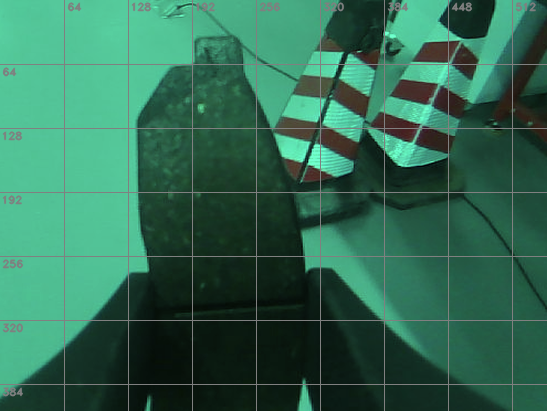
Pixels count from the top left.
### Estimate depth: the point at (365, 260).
About 1557 mm.

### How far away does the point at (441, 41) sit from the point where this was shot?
About 1547 mm.

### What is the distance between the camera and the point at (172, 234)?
About 118 mm.

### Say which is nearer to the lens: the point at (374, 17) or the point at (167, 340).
The point at (167, 340).

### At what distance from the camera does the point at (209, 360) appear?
About 125 mm.

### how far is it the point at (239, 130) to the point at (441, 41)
About 1565 mm.

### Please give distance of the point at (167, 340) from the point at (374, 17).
About 1303 mm.

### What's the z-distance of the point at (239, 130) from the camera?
About 124 mm.

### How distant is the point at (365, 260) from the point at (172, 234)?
About 1472 mm.

